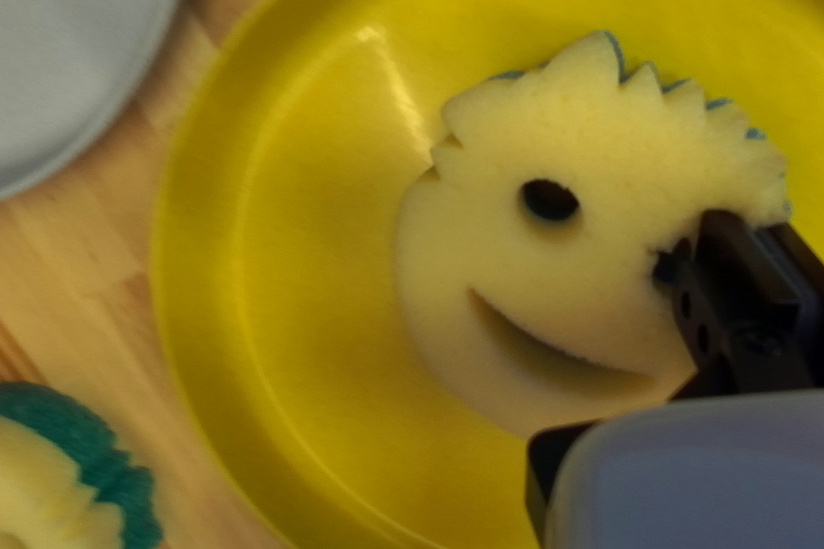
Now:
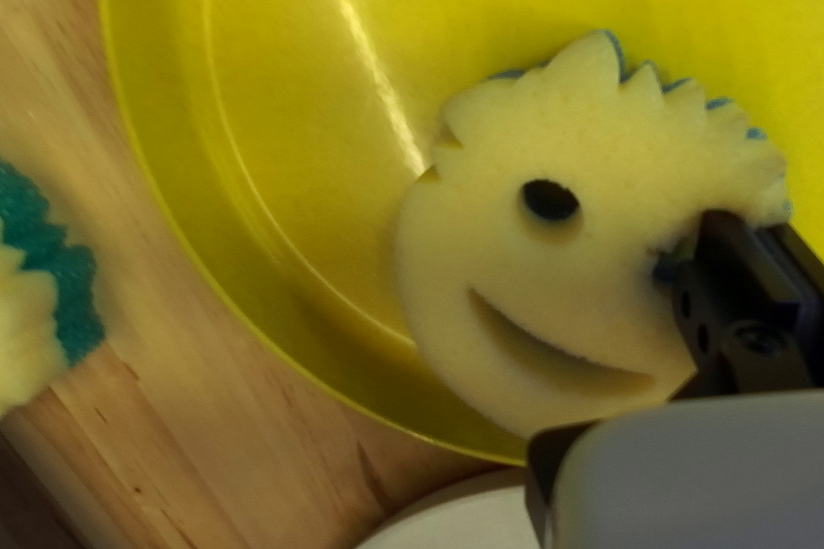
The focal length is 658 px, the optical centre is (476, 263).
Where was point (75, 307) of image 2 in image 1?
[138, 520]
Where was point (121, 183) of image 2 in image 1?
[172, 421]
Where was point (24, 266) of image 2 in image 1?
[97, 498]
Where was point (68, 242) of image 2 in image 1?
[131, 464]
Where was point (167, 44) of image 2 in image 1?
[204, 338]
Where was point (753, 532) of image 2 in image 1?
on the gripper
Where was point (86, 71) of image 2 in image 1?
[143, 339]
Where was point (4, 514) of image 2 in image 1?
out of view
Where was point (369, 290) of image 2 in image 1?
[379, 511]
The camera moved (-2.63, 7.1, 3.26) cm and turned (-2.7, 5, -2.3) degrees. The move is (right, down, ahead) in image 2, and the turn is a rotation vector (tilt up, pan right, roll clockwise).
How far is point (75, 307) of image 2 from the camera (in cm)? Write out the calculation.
Match in image 1: (138, 520)
Lens distortion: small
Corrected for the turn = (138, 520) rotated by (2.7, -5, 2.3) degrees = (58, 482)
Parallax in y = 482 - 307 = 175 px
Pixels from centre = 482 - 263 = 219 px
Depth = (focal length * move down - pixels from centre * move ahead) / parallax = (658 * 7.1 - 219 * 3.26) / 175 = (4671.8 - 713.94) / 175 = 3957.86 / 175 = 22.6 cm
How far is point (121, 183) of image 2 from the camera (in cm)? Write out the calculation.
Match in image 1: (172, 421)
Lens distortion: small
Corrected for the turn = (172, 421) rotated by (2.7, -5, 2.3) degrees = (97, 381)
Parallax in y = 381 - 183 = 198 px
Pixels from centre = 381 - 263 = 118 px
Depth = (focal length * move down - pixels from centre * move ahead) / parallax = (658 * 7.1 - 118 * 3.26) / 198 = (4671.8 - 384.68) / 198 = 4287.12 / 198 = 21.7 cm
